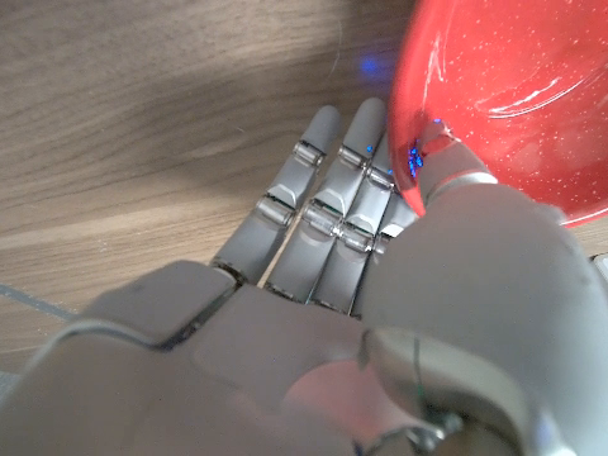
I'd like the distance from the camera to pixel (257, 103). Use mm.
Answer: 147
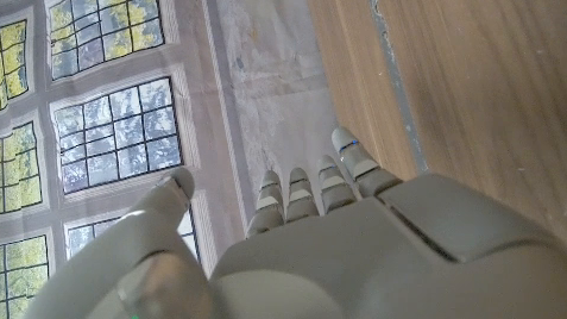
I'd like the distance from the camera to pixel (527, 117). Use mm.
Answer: 131
